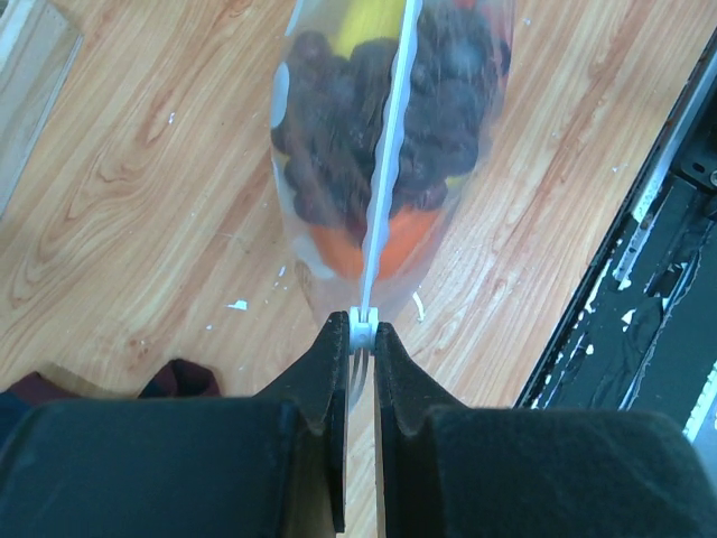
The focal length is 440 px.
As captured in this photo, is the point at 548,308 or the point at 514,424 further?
the point at 548,308

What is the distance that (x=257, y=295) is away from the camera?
1.117 feet

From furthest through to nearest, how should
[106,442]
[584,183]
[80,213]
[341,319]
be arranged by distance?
[584,183], [80,213], [341,319], [106,442]

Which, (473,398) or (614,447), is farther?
(473,398)

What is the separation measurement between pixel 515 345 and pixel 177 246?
0.913ft

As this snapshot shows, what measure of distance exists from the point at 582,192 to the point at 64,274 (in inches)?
16.50

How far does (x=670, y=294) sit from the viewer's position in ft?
1.176

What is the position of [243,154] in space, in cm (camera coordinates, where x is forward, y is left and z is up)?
(34.9, 9.7, 9.5)

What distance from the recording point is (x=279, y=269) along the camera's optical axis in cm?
34.3

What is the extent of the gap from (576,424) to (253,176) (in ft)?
1.126

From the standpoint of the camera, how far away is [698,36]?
0.382 metres

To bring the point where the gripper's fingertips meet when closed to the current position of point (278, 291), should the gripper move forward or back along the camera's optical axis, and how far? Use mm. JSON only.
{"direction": "forward", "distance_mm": 192}

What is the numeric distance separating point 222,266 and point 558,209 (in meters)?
0.276

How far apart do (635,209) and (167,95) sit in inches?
15.66

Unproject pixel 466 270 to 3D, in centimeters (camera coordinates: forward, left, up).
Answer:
(35.2, -8.1, 0.2)

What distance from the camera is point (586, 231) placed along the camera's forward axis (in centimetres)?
36.1

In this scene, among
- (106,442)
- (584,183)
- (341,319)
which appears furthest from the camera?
(584,183)

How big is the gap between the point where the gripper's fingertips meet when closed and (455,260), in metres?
0.217

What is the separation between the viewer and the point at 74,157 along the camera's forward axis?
34.0 centimetres

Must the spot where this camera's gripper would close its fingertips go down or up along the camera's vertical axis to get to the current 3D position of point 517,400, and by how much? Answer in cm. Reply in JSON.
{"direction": "down", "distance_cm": 8.3}

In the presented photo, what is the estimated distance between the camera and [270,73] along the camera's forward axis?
0.356 metres

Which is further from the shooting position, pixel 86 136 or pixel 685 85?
pixel 685 85

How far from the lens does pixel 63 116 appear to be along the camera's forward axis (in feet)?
1.123

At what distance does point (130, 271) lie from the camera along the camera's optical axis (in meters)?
0.336

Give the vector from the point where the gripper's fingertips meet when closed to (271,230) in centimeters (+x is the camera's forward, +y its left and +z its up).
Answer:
(19.6, 7.3, 5.2)

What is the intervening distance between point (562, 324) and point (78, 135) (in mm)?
415

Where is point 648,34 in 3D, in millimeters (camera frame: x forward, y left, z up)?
(379, -248, 209)
